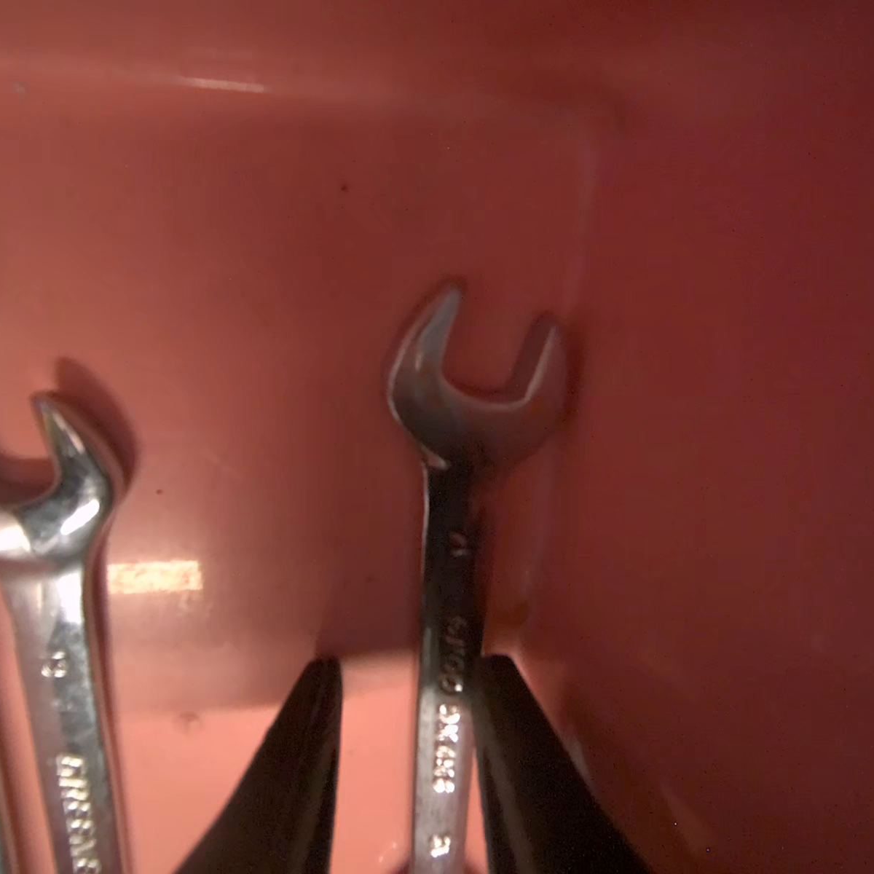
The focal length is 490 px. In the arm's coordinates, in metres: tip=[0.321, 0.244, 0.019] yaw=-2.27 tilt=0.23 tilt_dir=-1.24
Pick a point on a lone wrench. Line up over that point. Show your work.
Lone wrench: pixel (441, 574)
Spot straight below the gripper: (412, 707)
Gap right in the image ≈ 0.006 m
Gap up in the image ≈ 0.026 m
Image right, in the arm's axes = (cos(yaw), sin(yaw)) = (cos(-2.27), sin(-2.27)) = (-0.644, -0.765)
Image up, in the arm's axes = (-sin(yaw), cos(yaw)) = (0.765, -0.644)
Move = gap right × image right + gap up × image up = 0.006 × (-0.644, -0.765) + 0.026 × (0.765, -0.644) = (0.016, -0.021) m
Goal = tip + move = (0.321, 0.244) + (0.016, -0.021) = (0.337, 0.223) m
Length of the move = √(0.016² + (-0.021)²) = 0.026 m
Lined up to begin with (within 0.02 m)? 0.026 ≥ 0.02, so no
